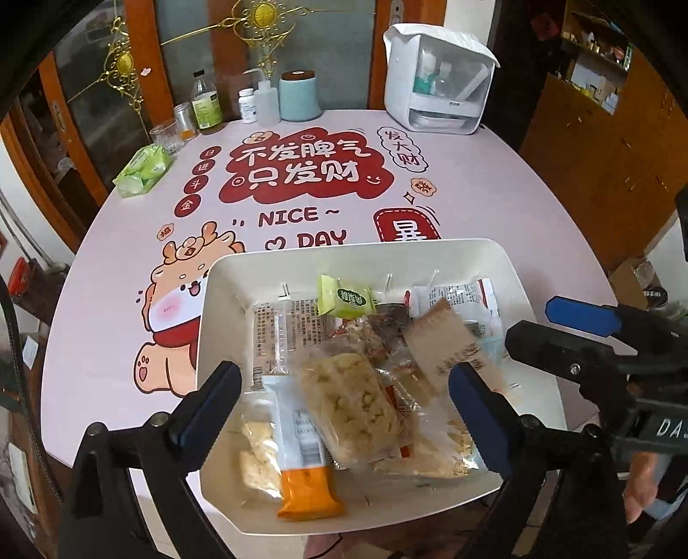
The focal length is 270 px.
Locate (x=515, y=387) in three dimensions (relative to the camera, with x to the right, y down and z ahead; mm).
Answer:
(190, 105, 231)

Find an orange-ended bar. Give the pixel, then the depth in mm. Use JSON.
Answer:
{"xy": [305, 473], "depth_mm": 167}

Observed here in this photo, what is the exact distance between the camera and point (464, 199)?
1.402 feet

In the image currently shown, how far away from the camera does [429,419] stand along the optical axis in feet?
0.64

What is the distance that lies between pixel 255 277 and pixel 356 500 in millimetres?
243

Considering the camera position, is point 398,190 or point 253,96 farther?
point 253,96

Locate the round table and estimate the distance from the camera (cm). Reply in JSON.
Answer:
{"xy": [495, 207], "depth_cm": 42.4}

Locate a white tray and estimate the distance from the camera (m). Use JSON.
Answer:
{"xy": [224, 301], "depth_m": 0.247}

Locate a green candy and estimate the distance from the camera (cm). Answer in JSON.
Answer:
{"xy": [344, 297], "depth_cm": 26.3}

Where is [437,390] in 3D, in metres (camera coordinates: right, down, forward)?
(0.079, 0.082, 0.197)

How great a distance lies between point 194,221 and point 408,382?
39.6 centimetres

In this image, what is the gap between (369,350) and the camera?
235 mm

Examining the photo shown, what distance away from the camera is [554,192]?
143.1 cm

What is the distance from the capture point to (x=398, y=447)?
191 mm

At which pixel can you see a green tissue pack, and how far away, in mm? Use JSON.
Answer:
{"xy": [144, 170], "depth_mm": 425}

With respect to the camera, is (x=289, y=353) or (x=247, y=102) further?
(x=247, y=102)

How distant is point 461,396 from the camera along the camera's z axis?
0.313ft

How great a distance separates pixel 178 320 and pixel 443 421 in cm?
31.6

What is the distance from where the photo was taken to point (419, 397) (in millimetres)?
209

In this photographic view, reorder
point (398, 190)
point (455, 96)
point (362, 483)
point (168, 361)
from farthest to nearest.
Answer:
point (455, 96), point (398, 190), point (168, 361), point (362, 483)

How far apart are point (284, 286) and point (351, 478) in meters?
0.21

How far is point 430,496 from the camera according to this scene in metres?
0.16

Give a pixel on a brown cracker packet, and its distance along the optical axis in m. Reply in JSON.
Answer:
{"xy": [456, 348], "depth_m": 0.203}
